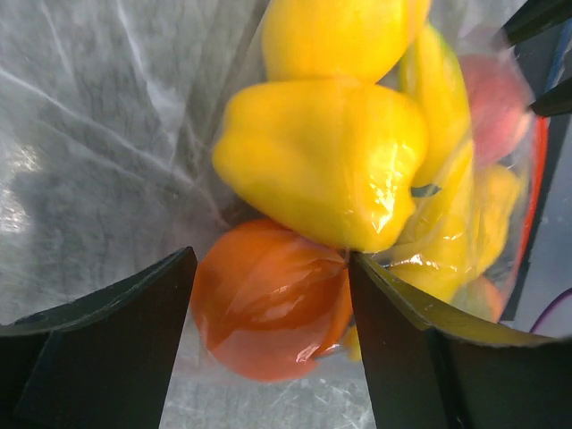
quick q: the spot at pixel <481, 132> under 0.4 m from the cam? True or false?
True.

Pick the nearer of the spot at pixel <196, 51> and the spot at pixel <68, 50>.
The spot at pixel <68, 50>.

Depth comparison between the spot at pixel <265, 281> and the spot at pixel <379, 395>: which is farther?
The spot at pixel <265, 281>.

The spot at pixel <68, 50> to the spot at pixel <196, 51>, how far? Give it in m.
0.055 m.

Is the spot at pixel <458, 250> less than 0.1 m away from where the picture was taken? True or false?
False.

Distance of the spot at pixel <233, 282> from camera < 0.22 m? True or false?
True.

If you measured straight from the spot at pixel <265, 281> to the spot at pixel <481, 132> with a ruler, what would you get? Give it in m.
0.140 m.

